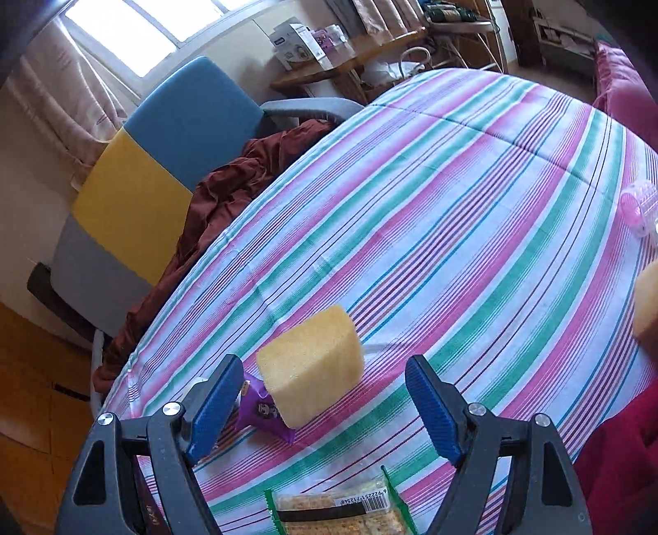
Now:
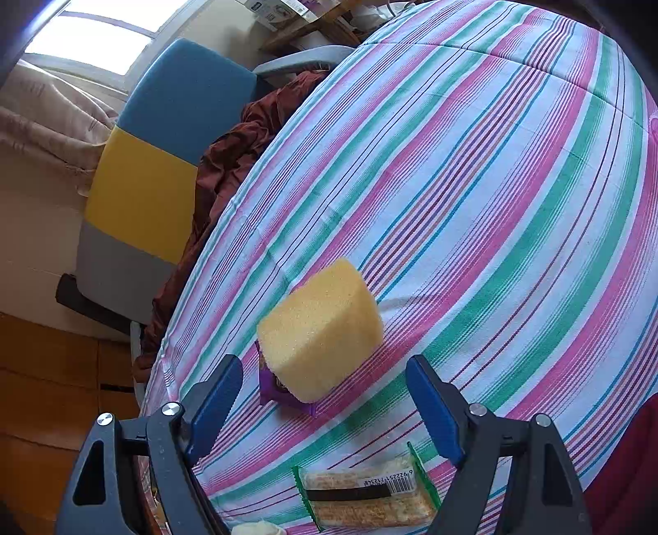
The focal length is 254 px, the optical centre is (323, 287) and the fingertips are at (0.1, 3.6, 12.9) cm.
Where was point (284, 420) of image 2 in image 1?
[257, 447]
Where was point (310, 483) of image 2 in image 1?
[284, 505]
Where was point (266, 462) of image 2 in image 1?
[234, 486]
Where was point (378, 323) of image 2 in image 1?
[361, 363]
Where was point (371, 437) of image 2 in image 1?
[344, 464]
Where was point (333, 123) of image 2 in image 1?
[334, 178]
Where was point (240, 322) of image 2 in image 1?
[220, 350]
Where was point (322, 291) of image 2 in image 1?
[318, 328]
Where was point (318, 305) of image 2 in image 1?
[315, 339]
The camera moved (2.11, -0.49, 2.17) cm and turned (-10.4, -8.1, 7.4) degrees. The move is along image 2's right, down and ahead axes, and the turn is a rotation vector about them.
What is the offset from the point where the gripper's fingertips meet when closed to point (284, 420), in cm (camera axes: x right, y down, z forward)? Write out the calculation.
In image 1: (257, 447)
Lens distortion: too large to triangulate
Depth ~ 20.0 cm
Right of the camera ~ -3.4 cm
Down from the camera ~ 11.7 cm
Offset = (right, down, depth) - fingertips = (-3.4, 11.7, 20.0) - (0.1, 3.6, 12.9) = (-3.5, 8.1, 7.1) cm
Between the fingers? no
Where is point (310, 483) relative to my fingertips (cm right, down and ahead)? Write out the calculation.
In image 1: (284, 505)
Lens distortion: too large to triangulate
Depth ~ 14.2 cm
Right of the camera ~ -0.9 cm
Down from the camera ~ 14.1 cm
Offset = (right, down, depth) - fingertips = (-0.9, 14.1, 14.2) - (0.1, 3.6, 12.9) = (-1.0, 10.5, 1.3) cm
Between the fingers? no
